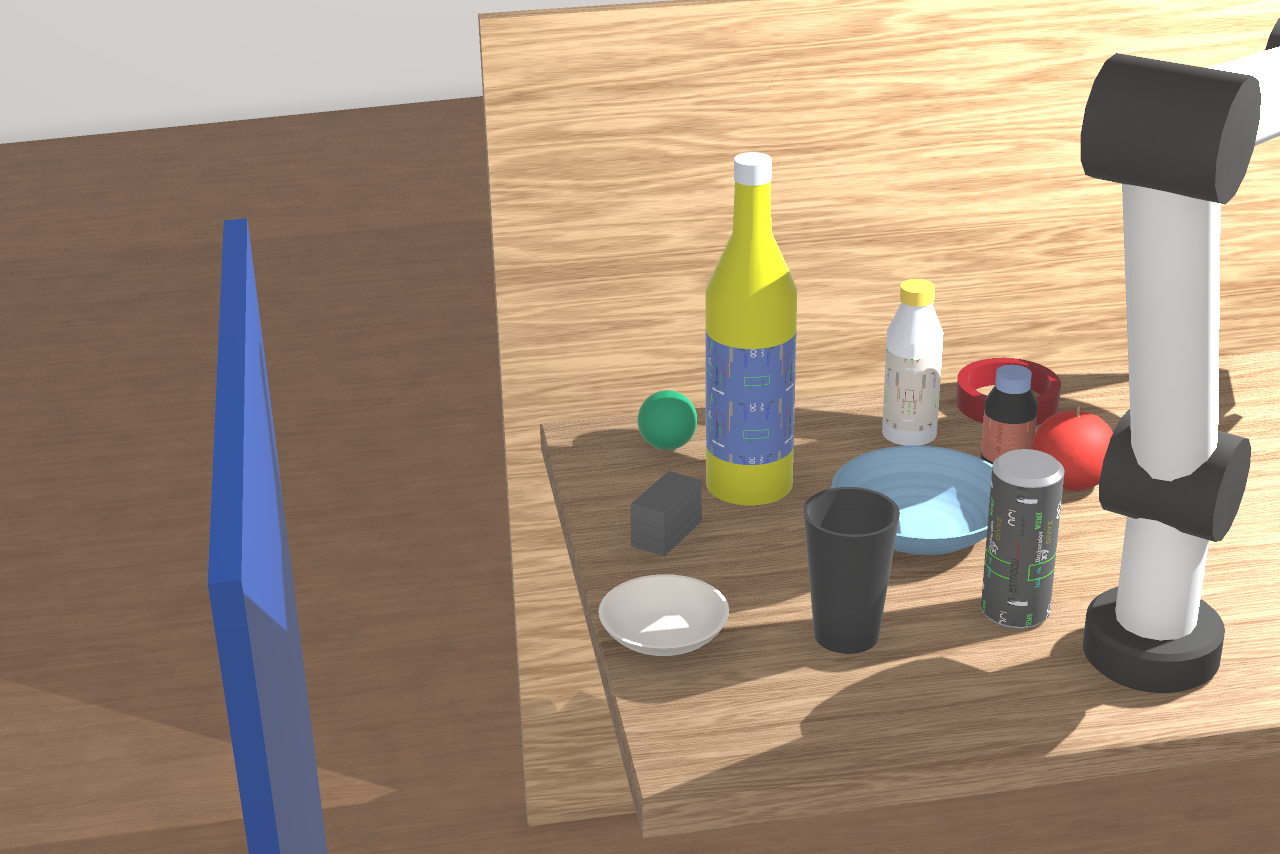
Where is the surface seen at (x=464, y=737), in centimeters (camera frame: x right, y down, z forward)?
(-23.2, 41.0, 252.8)

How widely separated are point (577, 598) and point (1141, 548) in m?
0.958

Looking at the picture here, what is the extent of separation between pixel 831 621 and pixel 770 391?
0.237 m

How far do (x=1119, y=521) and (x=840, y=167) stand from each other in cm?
57.3

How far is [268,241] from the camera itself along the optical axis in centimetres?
399.4

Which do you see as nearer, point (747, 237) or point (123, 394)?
point (747, 237)

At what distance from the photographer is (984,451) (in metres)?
1.678

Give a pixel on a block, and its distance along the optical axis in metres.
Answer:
[666,513], 1.559 metres

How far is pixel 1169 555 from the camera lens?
1.365 meters

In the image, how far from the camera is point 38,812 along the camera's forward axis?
2412 mm

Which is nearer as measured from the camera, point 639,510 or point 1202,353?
point 1202,353

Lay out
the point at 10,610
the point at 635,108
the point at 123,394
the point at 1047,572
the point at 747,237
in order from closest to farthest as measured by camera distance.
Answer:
the point at 1047,572 → the point at 747,237 → the point at 635,108 → the point at 10,610 → the point at 123,394

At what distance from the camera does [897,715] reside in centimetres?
138.5

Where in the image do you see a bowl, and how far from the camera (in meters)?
(663, 614), 1.496 meters

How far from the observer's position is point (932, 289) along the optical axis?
1.673m

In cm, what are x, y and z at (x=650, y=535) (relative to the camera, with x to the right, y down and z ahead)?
(0.9, 8.9, 157.3)

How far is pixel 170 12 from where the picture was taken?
4491mm

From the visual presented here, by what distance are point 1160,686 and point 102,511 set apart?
6.782 feet

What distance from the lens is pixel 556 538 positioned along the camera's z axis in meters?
2.178
